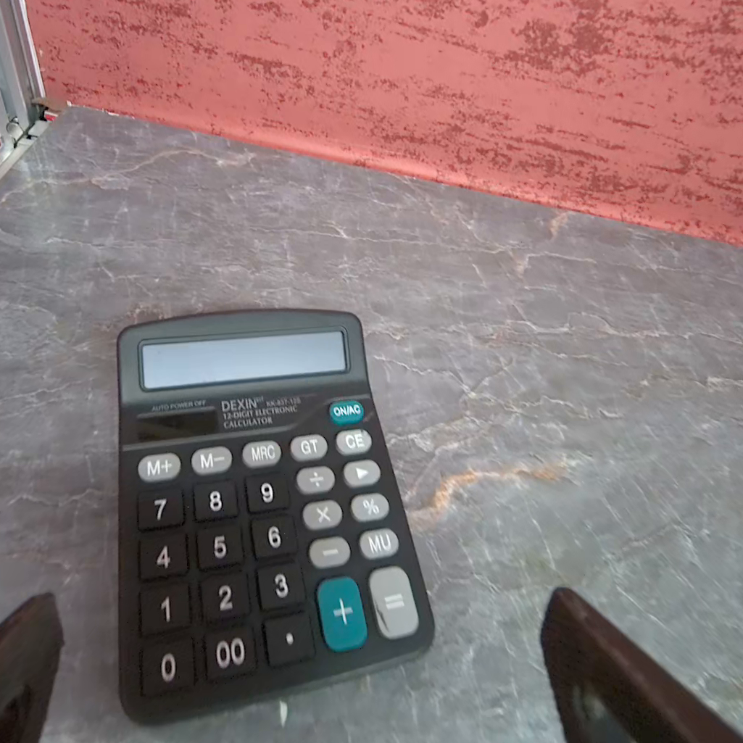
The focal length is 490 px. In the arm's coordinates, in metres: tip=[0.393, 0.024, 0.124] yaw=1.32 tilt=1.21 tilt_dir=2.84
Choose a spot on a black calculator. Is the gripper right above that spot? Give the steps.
Black calculator: at (256, 510)
Spot straight below the gripper: (252, 714)
Gap right in the image ≈ -0.004 m
Gap up in the image ≈ 0.062 m
Image right, in the arm's axes = (cos(yaw), sin(yaw)) = (cos(1.32), sin(1.32)) = (0.248, 0.969)
Image up, in the arm's axes = (-sin(yaw), cos(yaw)) = (-0.969, 0.248)
Move = gap right × image right + gap up × image up = -0.004 × (0.248, 0.969) + 0.062 × (-0.969, 0.248) = (-0.061, 0.011) m
Target = tip + move = (0.393, 0.024) + (-0.061, 0.011) = (0.332, 0.035) m
Length of the move = √((-0.061)² + 0.011²) = 0.062 m
Lined up (within 0.02 m)? 0.062 ≥ 0.02, so no
